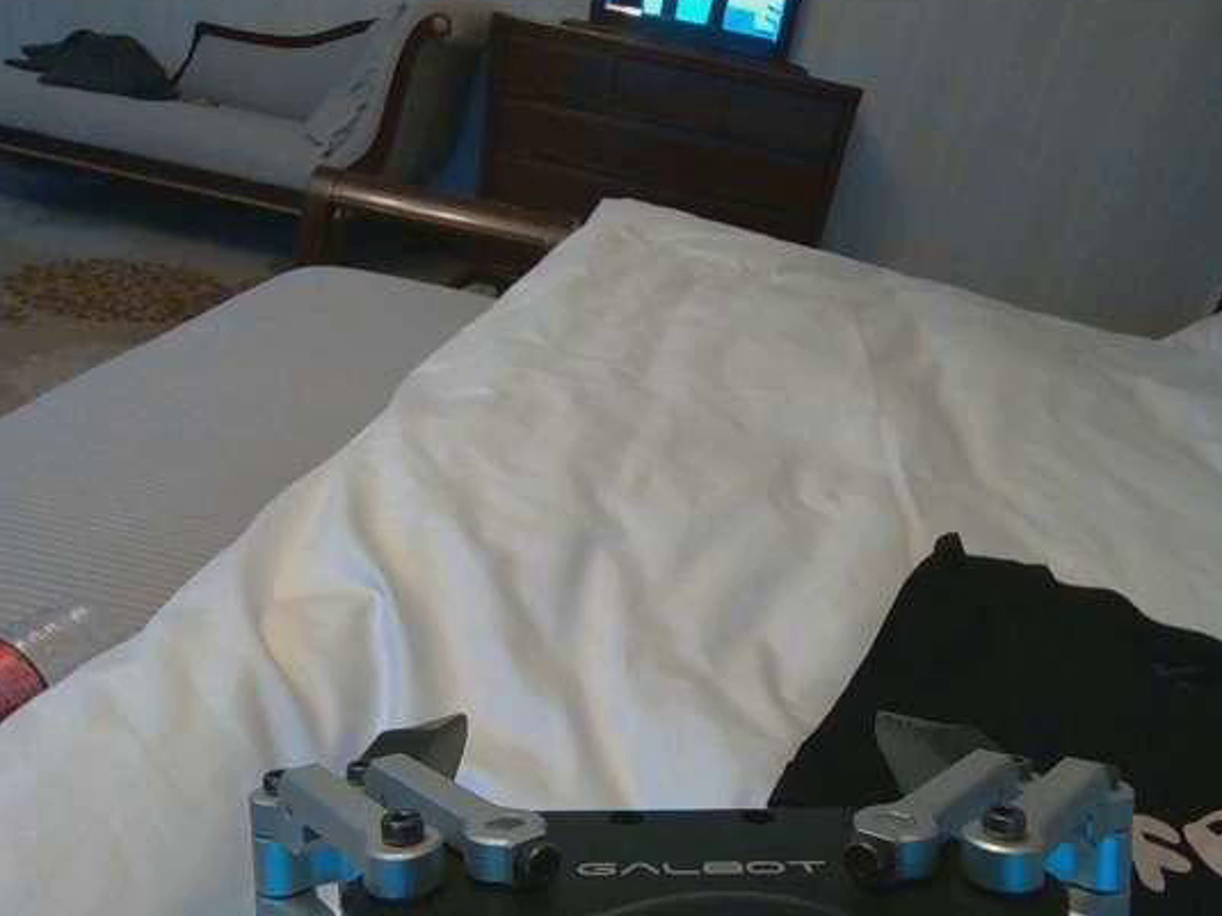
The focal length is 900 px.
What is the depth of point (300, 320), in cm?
127.8
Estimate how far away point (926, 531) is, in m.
0.628
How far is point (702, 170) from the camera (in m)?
2.824
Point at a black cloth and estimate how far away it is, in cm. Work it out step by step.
Pixel: (97, 62)
Edges: (23, 50), (163, 72)
Size in pixels = √((163 - 23)² + (72 - 50)²) = 142 px
True size ≈ 46.9 cm
Depth = focal length × true size / size in pixels = 900 × 46.9 / 142 = 297.3 cm
